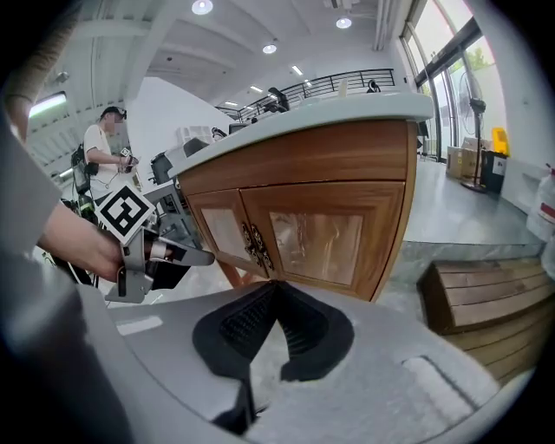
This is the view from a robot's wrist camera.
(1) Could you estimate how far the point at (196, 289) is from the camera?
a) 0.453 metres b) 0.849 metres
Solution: b)
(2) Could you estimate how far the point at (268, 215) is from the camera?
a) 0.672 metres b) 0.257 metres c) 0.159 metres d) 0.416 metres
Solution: b)
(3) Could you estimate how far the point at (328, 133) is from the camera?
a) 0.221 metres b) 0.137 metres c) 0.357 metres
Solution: b)
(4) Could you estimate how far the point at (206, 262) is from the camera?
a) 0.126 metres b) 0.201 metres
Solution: b)
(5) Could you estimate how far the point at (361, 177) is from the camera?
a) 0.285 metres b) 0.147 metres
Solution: b)
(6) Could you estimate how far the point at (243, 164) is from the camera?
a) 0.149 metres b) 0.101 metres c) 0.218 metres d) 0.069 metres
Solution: c)
